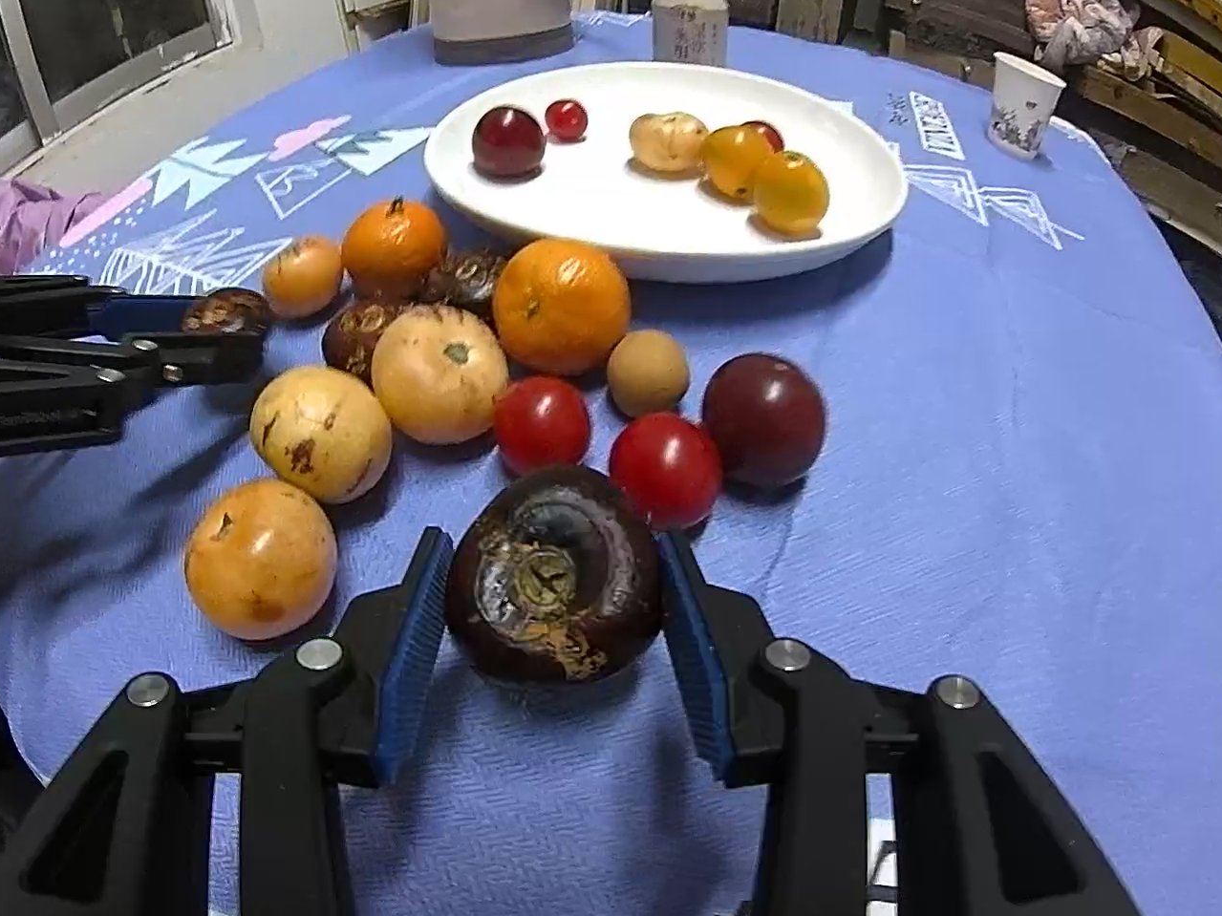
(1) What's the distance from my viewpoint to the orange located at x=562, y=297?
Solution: 18.4 cm
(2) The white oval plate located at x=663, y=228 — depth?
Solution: 26.3 cm
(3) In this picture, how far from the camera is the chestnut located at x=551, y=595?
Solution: 10.2 cm
